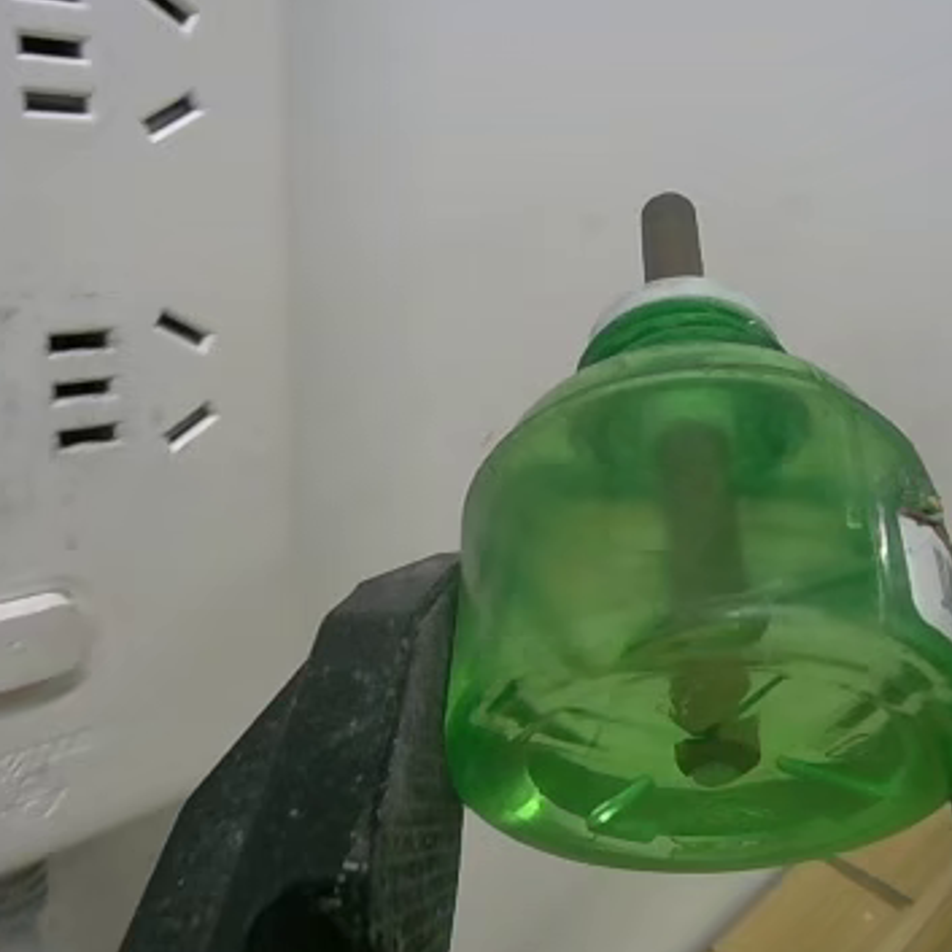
To pick up the bottle @ [713, 656], how wide is it across? (Unit: mm)
=> 38
